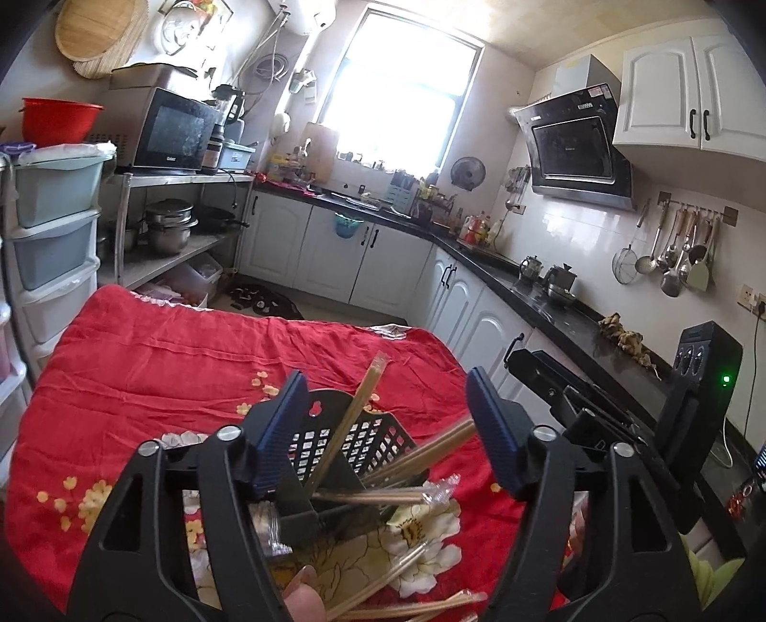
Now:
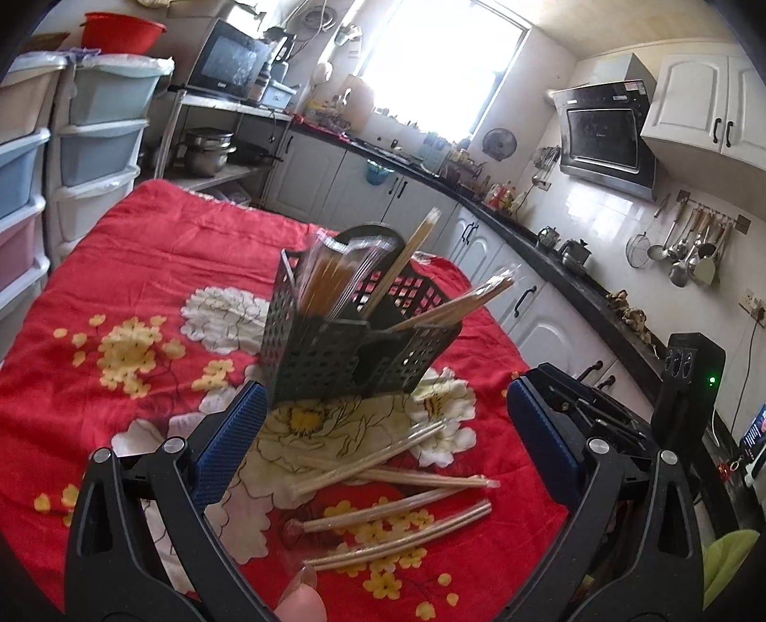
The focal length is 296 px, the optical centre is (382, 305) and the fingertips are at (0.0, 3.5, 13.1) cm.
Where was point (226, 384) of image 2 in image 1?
[198, 547]
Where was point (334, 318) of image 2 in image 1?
[283, 506]
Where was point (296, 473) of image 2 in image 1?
out of view
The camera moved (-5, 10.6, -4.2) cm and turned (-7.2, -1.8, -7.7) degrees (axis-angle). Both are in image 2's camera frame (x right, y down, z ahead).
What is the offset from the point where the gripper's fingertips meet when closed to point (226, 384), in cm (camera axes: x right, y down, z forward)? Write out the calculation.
Match in image 1: (198, 547)
Lens distortion: too large to triangulate
Depth by eye ≈ 23.4 cm
Right of the camera ≈ -14.1 cm
Down from the camera ≈ 7.2 cm
From the fingertips = (right, down, depth) − fingertips = (-14.1, 7.2, 23.4) − (0.0, 3.5, 13.1) = (-14.1, 3.7, 10.3) cm
Between the fingers? no
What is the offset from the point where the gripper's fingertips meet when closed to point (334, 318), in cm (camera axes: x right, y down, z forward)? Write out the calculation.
Match in image 1: (283, 506)
Lens distortion: too large to triangulate
Depth by eye ≈ 21.8 cm
Right of the camera = (x − centre x) × depth / focal length = (334 − 382) × 21.8 / 296 = -3.5 cm
Down from the camera = (y − centre y) × depth / focal length = (318 − 305) × 21.8 / 296 = 1.0 cm
From the fingertips = (right, down, depth) − fingertips = (-3.5, 1.0, 21.8) − (0.0, 3.5, 13.1) = (-3.5, -2.5, 8.7) cm
Between the fingers? no
